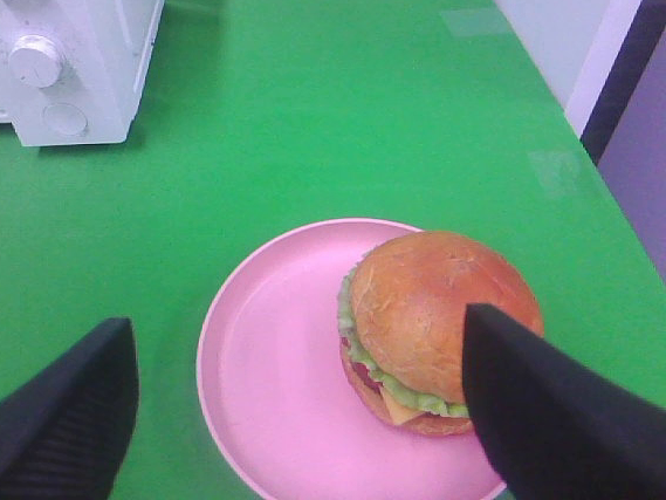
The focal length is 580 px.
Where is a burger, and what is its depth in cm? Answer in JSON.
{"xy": [426, 324], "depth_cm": 30.5}
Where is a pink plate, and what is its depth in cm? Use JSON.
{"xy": [268, 371], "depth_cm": 38.8}
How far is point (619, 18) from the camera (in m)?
0.506
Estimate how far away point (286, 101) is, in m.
0.582
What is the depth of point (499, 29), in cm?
65.8
